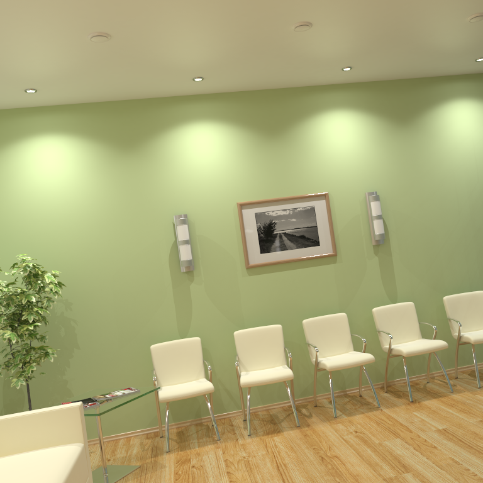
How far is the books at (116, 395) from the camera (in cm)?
459.6
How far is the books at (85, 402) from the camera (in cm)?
437.4
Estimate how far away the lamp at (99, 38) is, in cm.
412.5
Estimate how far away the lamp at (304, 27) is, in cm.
444.9
